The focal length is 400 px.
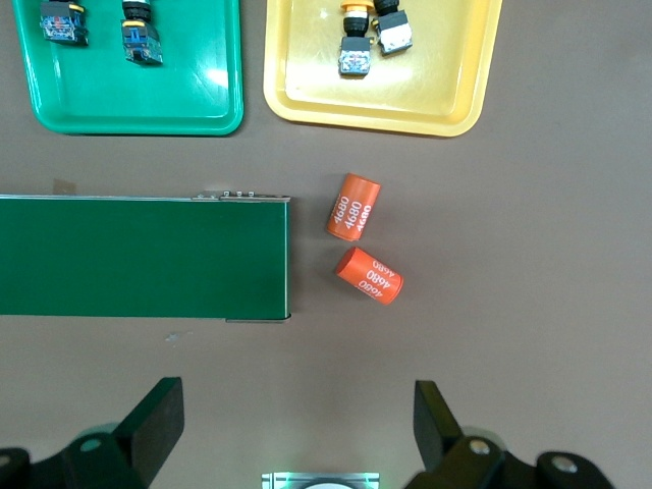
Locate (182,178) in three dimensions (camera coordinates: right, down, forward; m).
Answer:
(-0.193, -0.089, 0.520)

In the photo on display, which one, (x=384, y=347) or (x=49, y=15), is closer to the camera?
(x=49, y=15)

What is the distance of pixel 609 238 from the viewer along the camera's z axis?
553mm

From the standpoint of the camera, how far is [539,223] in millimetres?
545

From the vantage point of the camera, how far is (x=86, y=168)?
1.685ft

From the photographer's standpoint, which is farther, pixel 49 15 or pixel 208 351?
pixel 208 351

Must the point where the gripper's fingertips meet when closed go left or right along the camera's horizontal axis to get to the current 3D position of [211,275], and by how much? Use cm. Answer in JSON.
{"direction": "left", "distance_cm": 13.3}

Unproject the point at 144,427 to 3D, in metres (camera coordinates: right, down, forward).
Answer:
(-0.055, 0.054, 0.117)

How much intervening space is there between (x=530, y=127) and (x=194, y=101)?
43.3 centimetres

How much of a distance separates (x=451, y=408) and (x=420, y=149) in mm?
409

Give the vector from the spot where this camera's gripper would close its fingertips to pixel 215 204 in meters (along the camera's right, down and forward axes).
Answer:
(-0.122, -0.109, 0.297)

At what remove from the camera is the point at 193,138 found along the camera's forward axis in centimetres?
50.6

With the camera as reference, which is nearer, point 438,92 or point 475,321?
point 438,92

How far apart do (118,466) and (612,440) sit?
808 millimetres

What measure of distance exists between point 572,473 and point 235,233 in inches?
16.57

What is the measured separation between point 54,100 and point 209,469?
0.595 m

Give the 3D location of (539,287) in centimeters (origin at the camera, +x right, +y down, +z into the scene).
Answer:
(30.8, 6.1, 57.2)

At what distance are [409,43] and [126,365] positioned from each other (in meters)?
0.595

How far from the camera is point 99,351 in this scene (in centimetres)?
58.8

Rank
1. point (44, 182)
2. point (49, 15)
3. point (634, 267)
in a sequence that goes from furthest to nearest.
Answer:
point (634, 267), point (44, 182), point (49, 15)

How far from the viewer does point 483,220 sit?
0.543 metres

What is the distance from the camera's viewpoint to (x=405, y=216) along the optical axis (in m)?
0.541

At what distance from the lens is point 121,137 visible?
50.4 centimetres

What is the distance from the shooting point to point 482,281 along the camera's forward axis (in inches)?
22.39

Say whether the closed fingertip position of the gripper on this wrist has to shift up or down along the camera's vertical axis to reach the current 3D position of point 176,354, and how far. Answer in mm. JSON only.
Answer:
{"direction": "down", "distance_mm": 103}

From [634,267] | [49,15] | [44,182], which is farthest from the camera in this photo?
[634,267]

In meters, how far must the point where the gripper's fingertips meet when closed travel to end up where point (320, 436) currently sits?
0.536
